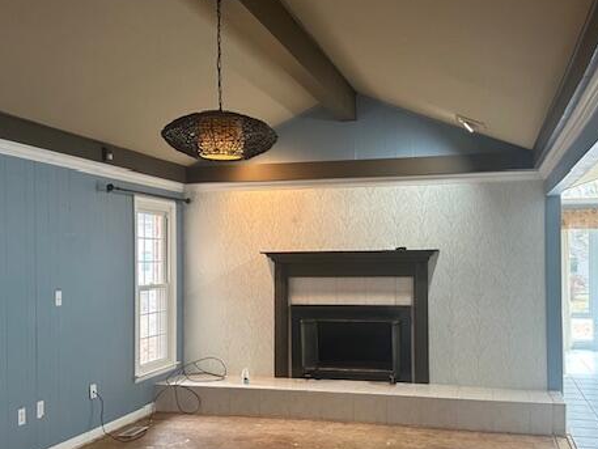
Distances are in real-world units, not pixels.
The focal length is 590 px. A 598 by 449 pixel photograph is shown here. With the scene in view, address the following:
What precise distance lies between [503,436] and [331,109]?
3215mm

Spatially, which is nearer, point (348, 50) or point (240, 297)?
point (348, 50)

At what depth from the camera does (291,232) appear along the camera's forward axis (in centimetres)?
606

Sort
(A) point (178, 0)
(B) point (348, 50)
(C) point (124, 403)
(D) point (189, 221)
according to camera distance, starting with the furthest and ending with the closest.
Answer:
(D) point (189, 221) → (C) point (124, 403) → (B) point (348, 50) → (A) point (178, 0)

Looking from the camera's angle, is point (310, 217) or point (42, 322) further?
point (310, 217)

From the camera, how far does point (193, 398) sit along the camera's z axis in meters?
5.75

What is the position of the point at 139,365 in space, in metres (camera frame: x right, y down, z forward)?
(-1.54, 1.37, 5.64)

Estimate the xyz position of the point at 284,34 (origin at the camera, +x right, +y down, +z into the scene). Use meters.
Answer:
(-0.09, -1.17, 3.70)

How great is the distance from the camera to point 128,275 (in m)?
5.51

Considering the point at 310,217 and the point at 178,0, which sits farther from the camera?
the point at 310,217

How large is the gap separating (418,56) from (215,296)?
3475 mm

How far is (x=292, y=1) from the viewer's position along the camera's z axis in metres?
3.52

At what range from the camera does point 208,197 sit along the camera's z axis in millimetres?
6344

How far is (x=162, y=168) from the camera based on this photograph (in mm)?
5976

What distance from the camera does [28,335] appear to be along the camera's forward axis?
14.1 feet

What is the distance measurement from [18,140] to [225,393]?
2.95 metres

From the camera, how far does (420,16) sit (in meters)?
3.08

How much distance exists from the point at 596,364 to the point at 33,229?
283 inches

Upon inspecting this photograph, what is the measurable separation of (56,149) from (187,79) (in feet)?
3.79

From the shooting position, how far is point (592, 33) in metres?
2.43

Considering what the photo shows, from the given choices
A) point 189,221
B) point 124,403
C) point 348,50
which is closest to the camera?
point 348,50

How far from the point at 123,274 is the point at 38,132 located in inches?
60.7

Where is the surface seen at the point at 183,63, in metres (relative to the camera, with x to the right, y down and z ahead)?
(-0.81, -1.14, 4.24)
